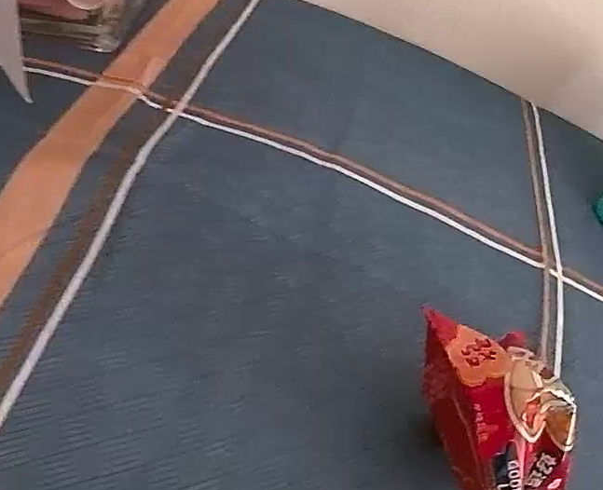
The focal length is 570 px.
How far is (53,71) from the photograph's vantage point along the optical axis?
0.254 meters

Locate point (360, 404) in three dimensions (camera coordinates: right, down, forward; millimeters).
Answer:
(22, 55, 196)

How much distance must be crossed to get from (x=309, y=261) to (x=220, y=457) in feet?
0.284

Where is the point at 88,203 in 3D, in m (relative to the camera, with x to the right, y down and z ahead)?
(-0.081, -0.018, 0.211)

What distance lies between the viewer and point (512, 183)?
305 millimetres

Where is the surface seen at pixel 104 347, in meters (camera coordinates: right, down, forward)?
(-0.065, 0.033, 0.179)

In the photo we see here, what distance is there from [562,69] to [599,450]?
0.850 ft

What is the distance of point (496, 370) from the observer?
16.7 cm

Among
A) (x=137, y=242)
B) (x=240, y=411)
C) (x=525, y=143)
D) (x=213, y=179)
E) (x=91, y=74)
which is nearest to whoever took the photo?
(x=240, y=411)

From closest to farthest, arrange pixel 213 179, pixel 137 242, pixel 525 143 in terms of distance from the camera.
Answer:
pixel 137 242 < pixel 213 179 < pixel 525 143

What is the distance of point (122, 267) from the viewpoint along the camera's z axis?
198 millimetres

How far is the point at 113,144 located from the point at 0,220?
5.9 cm

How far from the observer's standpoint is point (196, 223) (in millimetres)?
219

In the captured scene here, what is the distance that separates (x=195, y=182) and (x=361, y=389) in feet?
0.347

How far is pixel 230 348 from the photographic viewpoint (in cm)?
19.3

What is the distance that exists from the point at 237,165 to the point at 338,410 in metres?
0.112

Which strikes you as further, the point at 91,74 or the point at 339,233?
the point at 91,74

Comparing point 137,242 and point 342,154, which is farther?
point 342,154

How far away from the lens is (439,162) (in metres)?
0.292

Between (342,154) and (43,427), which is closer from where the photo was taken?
(43,427)

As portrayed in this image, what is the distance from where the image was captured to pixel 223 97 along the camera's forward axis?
0.272m

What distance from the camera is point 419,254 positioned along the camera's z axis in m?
0.246

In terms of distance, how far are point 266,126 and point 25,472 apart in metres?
0.184
